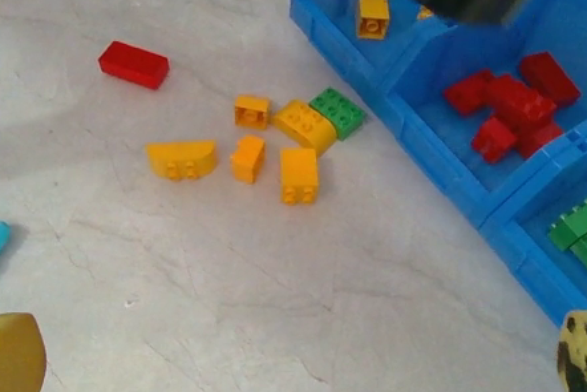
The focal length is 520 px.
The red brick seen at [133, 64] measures four centimetres across.
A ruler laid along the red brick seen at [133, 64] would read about seven centimetres.
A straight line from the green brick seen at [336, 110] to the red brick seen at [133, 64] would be twenty-one centimetres long.
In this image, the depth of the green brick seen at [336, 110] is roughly fifty-two centimetres.
